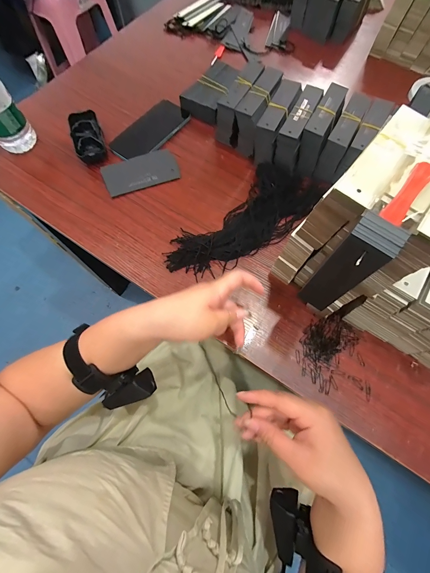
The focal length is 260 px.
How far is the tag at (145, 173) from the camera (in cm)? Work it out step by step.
Edge pixels: (104, 183), (177, 162)
True size ≈ 13.3 cm
Apparent size = √((177 - 104)² + (183 - 162)²) = 76 px
Distance = focal length × true size / apparent size = 260 × 13.3 / 76 = 45.5 cm
